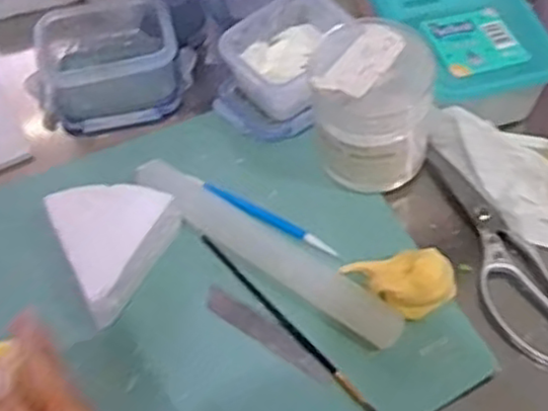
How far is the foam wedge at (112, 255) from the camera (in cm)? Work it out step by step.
Edges: (50, 193), (109, 326)
Real span ≈ 9.9 cm
Span in the image = √((109 − 50)² + (326 − 193)²) = 145 px
Focal length ≈ 690 px
Depth = focal length × real span / span in the image = 690 × 9.9 / 145 = 47.1 cm
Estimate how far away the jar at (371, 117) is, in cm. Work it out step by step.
Edges: (371, 18), (371, 193)
Real span ≈ 13.4 cm
Span in the image = 193 − 18 = 175 px
Depth = focal length × real span / span in the image = 690 × 13.4 / 175 = 52.8 cm
